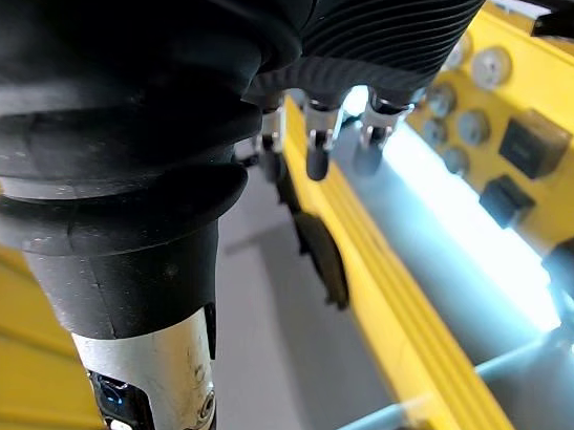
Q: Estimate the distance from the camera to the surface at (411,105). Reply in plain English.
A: Measured from the camera, the surface at (411,105) is 0.134 metres away.
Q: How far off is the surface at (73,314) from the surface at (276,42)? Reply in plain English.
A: The distance separating the surface at (276,42) and the surface at (73,314) is roughly 0.070 metres.
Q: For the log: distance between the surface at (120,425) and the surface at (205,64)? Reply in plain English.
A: The surface at (120,425) and the surface at (205,64) are 0.099 metres apart.
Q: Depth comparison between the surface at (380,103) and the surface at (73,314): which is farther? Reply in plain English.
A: Of the surface at (380,103) and the surface at (73,314), the camera is farther from the surface at (380,103).
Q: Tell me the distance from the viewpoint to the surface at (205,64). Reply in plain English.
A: Looking through the camera, the surface at (205,64) is about 0.051 metres away.
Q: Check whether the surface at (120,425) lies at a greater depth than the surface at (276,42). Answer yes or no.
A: Yes.
